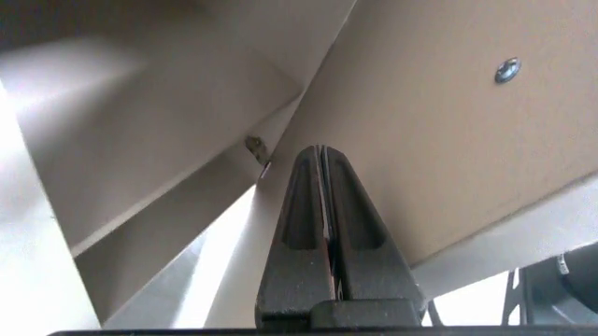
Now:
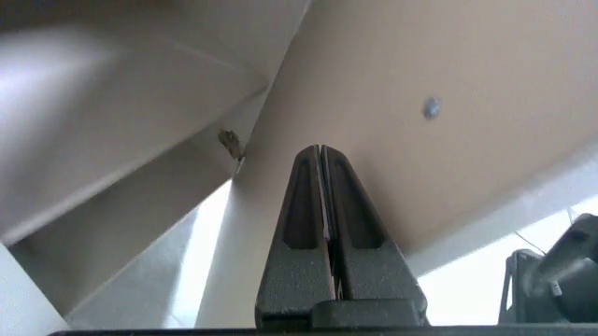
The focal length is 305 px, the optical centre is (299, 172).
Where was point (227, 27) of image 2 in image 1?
[262, 33]
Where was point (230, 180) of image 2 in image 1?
[254, 186]
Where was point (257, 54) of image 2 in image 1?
[292, 60]
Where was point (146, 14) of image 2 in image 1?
[178, 20]
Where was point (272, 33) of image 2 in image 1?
[310, 38]
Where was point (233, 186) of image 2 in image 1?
[256, 191]
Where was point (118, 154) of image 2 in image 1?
[166, 165]
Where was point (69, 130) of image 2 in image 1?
[117, 140]
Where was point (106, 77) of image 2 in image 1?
[146, 84]
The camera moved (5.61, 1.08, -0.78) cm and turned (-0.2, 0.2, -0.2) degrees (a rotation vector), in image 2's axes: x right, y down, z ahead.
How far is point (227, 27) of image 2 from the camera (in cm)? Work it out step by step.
Match in image 1: (262, 33)
Lens distortion: small
Corrected for the turn = (262, 33) rotated by (0.2, -0.2, 0.2) degrees = (261, 32)
Parallax in x = 261 - 227 = 34 px
Pixels from centre = 261 - 299 = -38 px
Depth = (focal length * move right - pixels from centre * move ahead) / parallax = (305 * 5.61 - (-38) * (-0.78)) / 34 = (1711.05 - 29.64) / 34 = 1681.41 / 34 = 49.5 cm
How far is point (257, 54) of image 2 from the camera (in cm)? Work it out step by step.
Match in image 1: (292, 60)
Lens distortion: small
Corrected for the turn = (292, 60) rotated by (0.2, -0.2, 0.2) degrees = (291, 59)
Parallax in x = 291 - 257 = 34 px
Pixels from centre = 291 - 299 = -8 px
Depth = (focal length * move right - pixels from centre * move ahead) / parallax = (305 * 5.61 - (-8) * (-0.78)) / 34 = (1711.05 - 6.24) / 34 = 1704.81 / 34 = 50.1 cm
